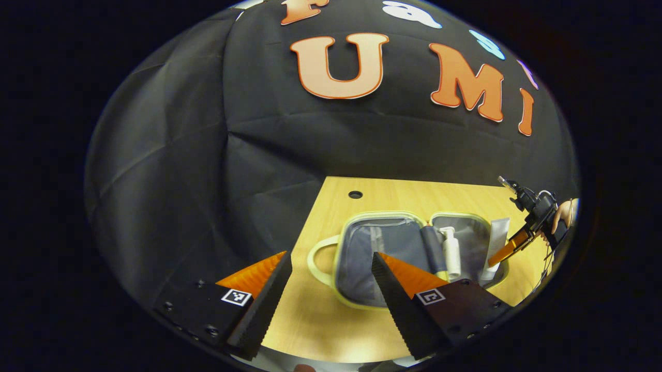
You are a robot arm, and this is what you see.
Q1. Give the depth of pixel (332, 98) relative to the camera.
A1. 49.7 cm.

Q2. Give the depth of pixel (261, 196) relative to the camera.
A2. 76.2 cm.

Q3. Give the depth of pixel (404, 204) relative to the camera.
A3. 59.6 cm.

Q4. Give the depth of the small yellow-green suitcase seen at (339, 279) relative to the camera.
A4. 31.8 cm.

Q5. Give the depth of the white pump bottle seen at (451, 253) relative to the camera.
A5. 32.0 cm.

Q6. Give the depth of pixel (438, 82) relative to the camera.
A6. 35.8 cm.

